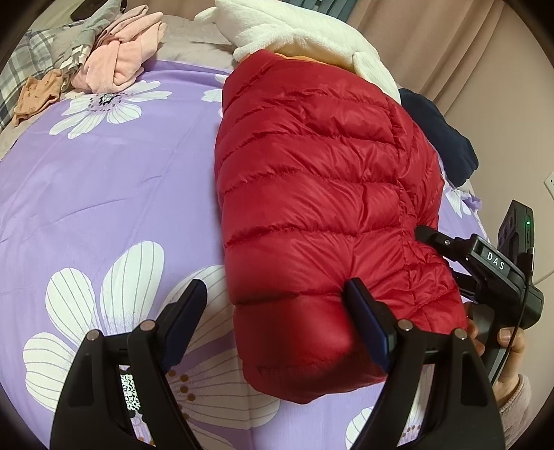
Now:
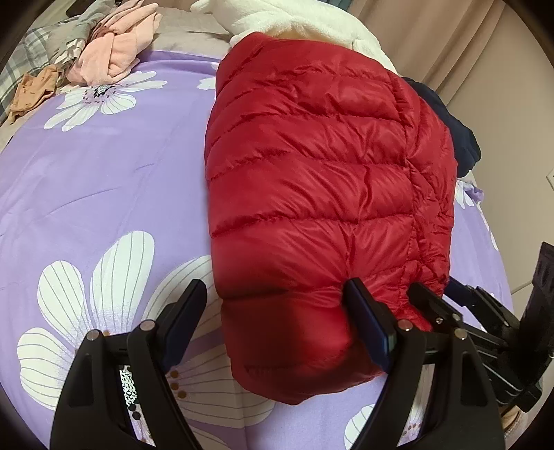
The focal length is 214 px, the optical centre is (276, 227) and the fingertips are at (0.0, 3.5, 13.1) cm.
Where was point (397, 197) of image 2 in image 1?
[389, 212]
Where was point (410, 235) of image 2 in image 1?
[402, 247]
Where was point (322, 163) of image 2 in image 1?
[328, 181]
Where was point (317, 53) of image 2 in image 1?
[324, 76]
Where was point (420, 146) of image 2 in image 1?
[409, 168]
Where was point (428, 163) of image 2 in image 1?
[412, 185]
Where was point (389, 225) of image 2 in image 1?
[383, 237]
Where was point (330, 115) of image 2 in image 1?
[334, 137]
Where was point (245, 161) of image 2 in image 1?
[259, 176]
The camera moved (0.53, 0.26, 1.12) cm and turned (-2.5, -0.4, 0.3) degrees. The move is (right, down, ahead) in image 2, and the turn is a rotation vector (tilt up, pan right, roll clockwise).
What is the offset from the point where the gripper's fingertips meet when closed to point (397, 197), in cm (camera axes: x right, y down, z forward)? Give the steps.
Same point in image 1: (389, 212)
Lens distortion: too large to triangulate
Depth by eye ≈ 11.1 cm
Right of the camera ≈ 7.1 cm
Down from the camera ≈ -1.8 cm
Offset = (right, down, depth) - fingertips = (7.1, -1.8, 11.1) - (0.0, 3.5, 13.1) = (7.1, -5.3, -2.0) cm
Between the fingers? no
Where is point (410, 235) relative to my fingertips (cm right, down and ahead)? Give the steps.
Same point in image 1: (402, 247)
Lens distortion: too large to triangulate
Depth by eye ≈ 11.8 cm
Right of the camera ≈ 8.6 cm
Down from the camera ≈ 0.6 cm
Offset = (right, down, depth) - fingertips = (8.6, 0.6, 11.8) - (0.0, 3.5, 13.1) = (8.6, -2.9, -1.3) cm
Between the fingers? no
